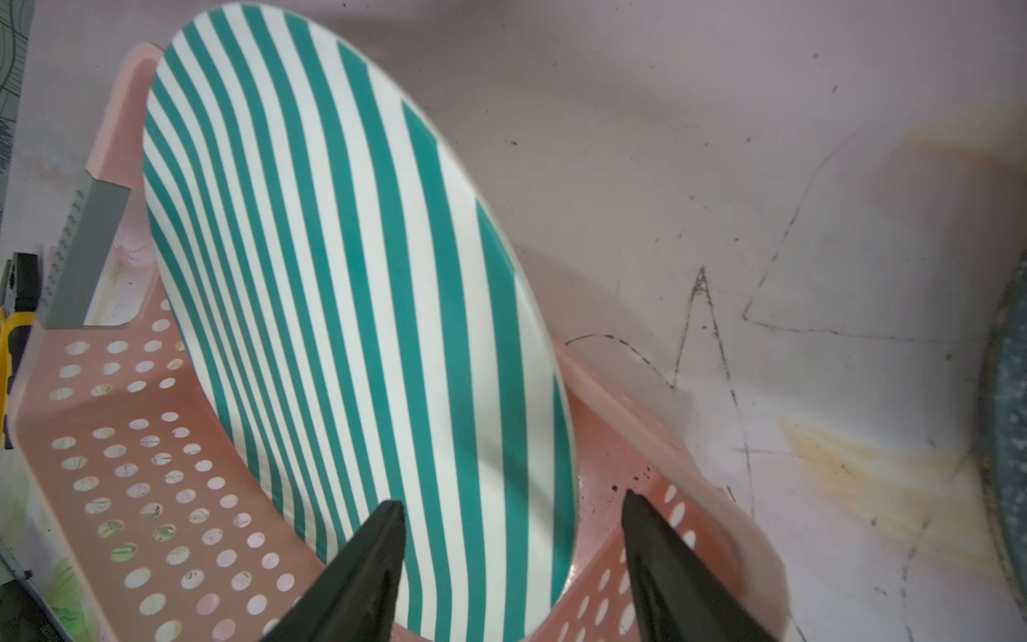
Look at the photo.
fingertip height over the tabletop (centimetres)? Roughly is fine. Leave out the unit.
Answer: 8
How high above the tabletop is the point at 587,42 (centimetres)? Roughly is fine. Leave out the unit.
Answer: 0
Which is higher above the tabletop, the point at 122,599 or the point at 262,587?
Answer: point at 122,599
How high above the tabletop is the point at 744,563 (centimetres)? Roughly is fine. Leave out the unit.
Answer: 8
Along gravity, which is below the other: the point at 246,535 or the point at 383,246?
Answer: point at 246,535
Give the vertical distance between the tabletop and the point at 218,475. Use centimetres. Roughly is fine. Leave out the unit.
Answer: 2
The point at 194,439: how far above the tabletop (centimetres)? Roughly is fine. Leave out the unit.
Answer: 2
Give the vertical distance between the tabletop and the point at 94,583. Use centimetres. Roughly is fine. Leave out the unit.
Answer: 8
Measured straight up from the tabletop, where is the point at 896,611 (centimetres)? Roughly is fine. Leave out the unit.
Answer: 0
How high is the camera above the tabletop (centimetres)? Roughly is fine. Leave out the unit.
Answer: 17
